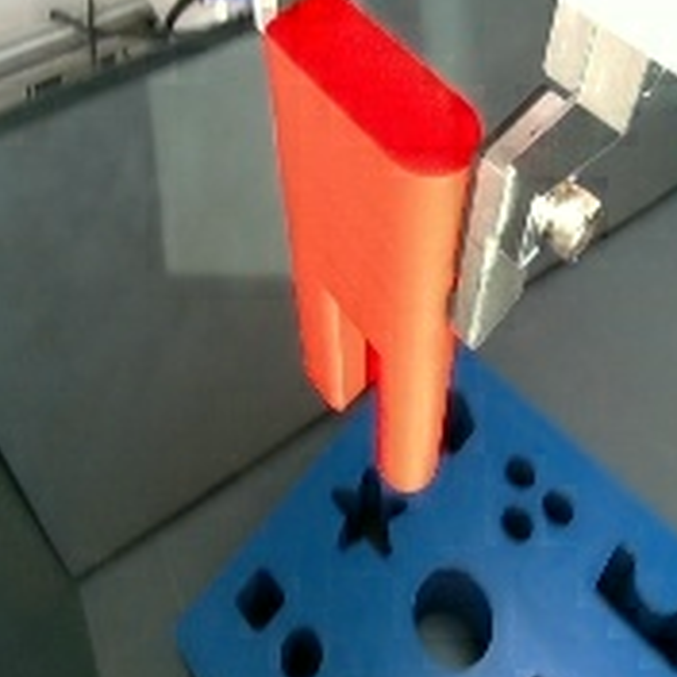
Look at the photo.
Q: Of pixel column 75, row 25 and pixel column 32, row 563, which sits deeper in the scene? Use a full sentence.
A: Comparing pixel column 32, row 563 and pixel column 75, row 25, the more distant object is pixel column 75, row 25.
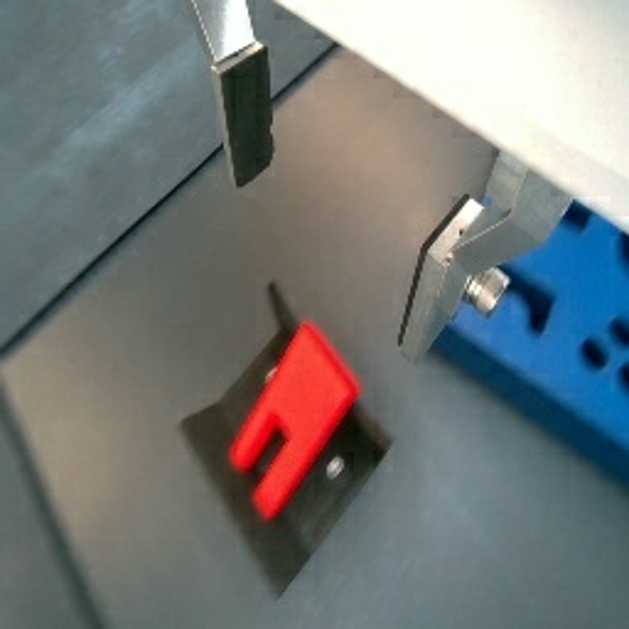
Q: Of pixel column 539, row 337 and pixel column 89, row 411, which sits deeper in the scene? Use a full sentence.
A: Comparing pixel column 89, row 411 and pixel column 539, row 337, the more distant object is pixel column 89, row 411.
